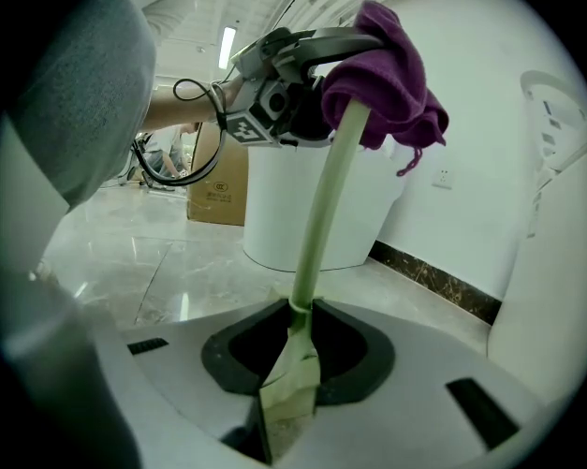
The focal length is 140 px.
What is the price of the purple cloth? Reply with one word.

Unknown

Checking: how far is pixel (236,148) from the brush handle at (319,222), in m?

0.607m

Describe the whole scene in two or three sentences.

A gripper in the foreground is holding a pale green object with a long handle, while another gripper-like device above is by a purple cloth at the handle's far end. Behind them are a large white tub-like object and a brown cardboard box on a shiny tiled floor. The wall is white with a dark marbled skirting strip along the bottom.

How far away does pixel (236,148) sit from the point where this was shot, in m?

0.512m

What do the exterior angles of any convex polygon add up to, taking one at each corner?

360 degrees

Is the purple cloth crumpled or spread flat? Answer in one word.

Crumpled

Now find how far pixel (388,208) is from pixel (324,190). Report lengths in m.

0.492m

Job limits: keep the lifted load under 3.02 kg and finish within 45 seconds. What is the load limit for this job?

The lifted load must stay under 3.02 kg.

